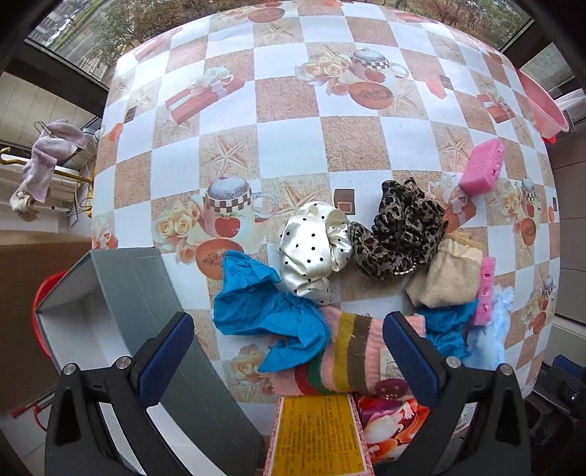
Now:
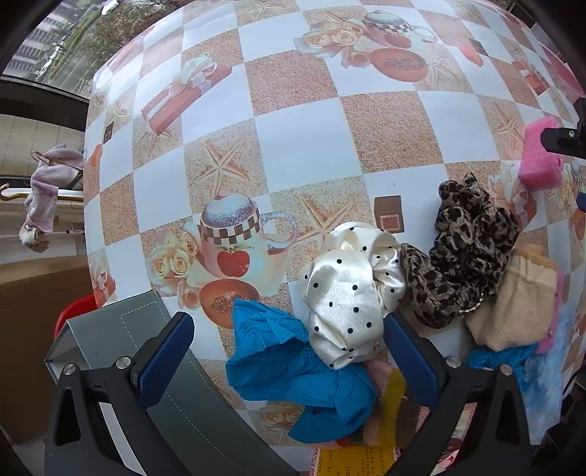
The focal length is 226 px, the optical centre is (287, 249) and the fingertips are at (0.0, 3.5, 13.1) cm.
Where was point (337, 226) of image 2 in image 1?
[305, 204]
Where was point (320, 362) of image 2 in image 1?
[286, 303]
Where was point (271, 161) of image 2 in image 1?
[265, 156]
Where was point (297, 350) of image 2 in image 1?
[269, 298]
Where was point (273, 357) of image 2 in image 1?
[251, 299]
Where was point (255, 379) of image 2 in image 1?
[234, 316]
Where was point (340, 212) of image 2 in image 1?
[309, 196]
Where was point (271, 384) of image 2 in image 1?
[247, 324]
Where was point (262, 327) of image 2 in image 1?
[245, 270]
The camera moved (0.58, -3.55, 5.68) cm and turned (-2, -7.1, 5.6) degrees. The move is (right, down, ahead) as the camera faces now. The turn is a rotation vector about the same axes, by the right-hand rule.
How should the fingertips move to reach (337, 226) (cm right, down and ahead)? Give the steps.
Match in image 1: (305, 204)
Lens distortion: small
Corrected for the turn = (305, 204) rotated by (2, 7.1, -5.6) degrees = (329, 192)
Shift in y = 192 − 226 = -34 px
Pixels from centre = 192 − 249 = -57 px
Depth = (focal length × move down − pixels from centre × move ahead) ÷ shift = (226 × (-3.55) − (-57) × 5.68) ÷ (-34) = (-802.3 − (-323.76)) ÷ (-34) = -478.54 ÷ (-34) = 14.1 cm
Right of the camera = (x − centre x) × depth ÷ focal length = (337 − 287) × 14.1 ÷ 226 = 3.1 cm
Down from the camera = (y − centre y) × depth ÷ focal length = (226 − 249) × 14.1 ÷ 226 = -1.4 cm
From the fingertips = (right, down, depth) − fingertips = (3.1, -1.4, 14.1) − (0.0, 3.5, 13.1) = (3.1, -4.9, 1.0) cm
Between the fingers? no
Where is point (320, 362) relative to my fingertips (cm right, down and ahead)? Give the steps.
Match in image 1: (286, 303)
Lens distortion: too large to triangulate
Estimated depth ≈ 13.6 cm
Right of the camera ≈ 2.2 cm
Down from the camera ≈ 7.5 cm
From the fingertips = (right, down, depth) − fingertips = (2.2, 7.5, 13.6) − (0.0, 3.5, 13.1) = (2.2, 4.0, 0.5) cm
Between the fingers? no
